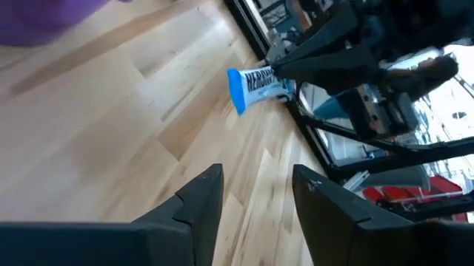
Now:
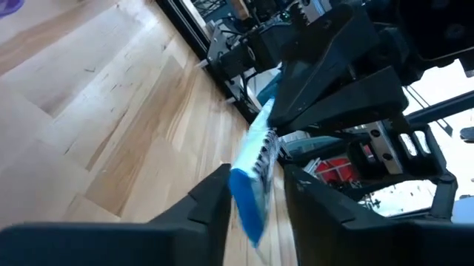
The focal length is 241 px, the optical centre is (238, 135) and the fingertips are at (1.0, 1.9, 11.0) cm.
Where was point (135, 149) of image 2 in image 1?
[197, 116]
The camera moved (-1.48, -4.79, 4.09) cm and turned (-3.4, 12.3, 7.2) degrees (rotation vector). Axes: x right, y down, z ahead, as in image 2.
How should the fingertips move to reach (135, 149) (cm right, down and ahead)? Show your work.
In image 1: (197, 116)
Lens distortion: small
With the camera's turn undone = (197, 116) rotated by (3.4, -12.3, -7.2) degrees = (137, 109)
Disparity in y = 109 - 149 = -40 px
Pixels from centre = 109 - 135 = -26 px
Depth = (focal length · move down - pixels from centre · move ahead) / disparity = (241 · (-4.79) - (-26) · 4.09) / (-40) = (-1154.39 - (-106.34)) / (-40) = -1048.05 / (-40) = 26.2 cm
Right of the camera = (x - centre x) · depth / focal length = (135 - 238) · 26.2 / 241 = -11.2 cm
Down from the camera = (y - centre y) · depth / focal length = (149 - 135) · 26.2 / 241 = 1.5 cm
Offset = (right, down, depth) - fingertips = (-11.2, 1.5, 26.2) - (1.0, 1.9, 11.0) = (-12.2, -0.4, 15.2) cm
Between the fingers? no
